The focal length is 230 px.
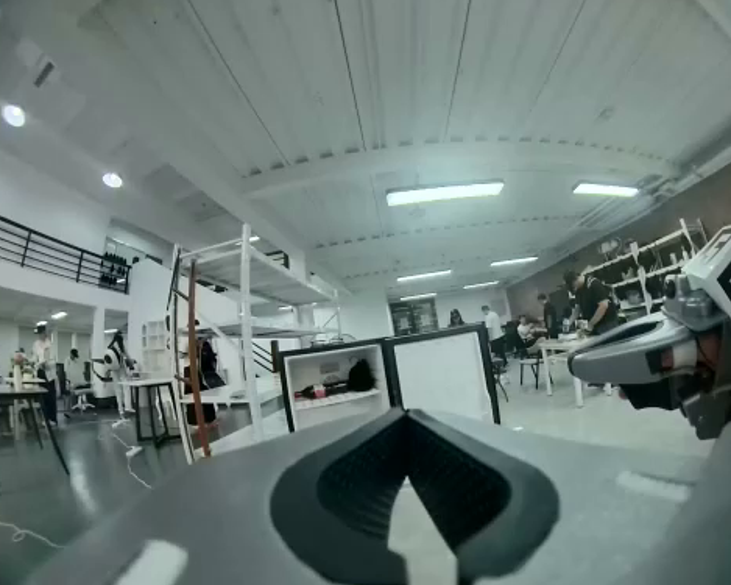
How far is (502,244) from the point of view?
4.26m

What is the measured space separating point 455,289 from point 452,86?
3896mm

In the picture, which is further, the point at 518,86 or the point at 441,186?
the point at 441,186

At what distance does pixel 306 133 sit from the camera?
173.3 cm

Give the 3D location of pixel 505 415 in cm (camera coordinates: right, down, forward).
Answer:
(167.8, 154.3, 237.1)

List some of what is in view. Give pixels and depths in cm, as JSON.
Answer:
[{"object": "open fridge", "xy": [323, 387], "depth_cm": 98.0}]

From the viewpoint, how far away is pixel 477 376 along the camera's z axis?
82.8 centimetres

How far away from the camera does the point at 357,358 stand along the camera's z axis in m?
1.13

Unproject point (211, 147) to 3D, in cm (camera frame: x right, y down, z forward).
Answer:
(-132.9, -119.2, 165.3)

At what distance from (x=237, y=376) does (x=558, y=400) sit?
5.37m

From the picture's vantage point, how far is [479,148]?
187.0 centimetres

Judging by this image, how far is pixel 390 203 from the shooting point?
2.24m

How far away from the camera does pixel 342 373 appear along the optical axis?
1087mm

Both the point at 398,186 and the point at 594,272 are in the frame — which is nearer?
the point at 398,186

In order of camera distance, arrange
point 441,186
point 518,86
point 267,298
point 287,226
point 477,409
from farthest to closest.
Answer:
1. point 287,226
2. point 267,298
3. point 441,186
4. point 518,86
5. point 477,409

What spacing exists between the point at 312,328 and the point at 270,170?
5.198 ft

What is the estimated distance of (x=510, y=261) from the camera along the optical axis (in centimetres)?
431.9

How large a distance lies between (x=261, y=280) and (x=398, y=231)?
245.3 cm
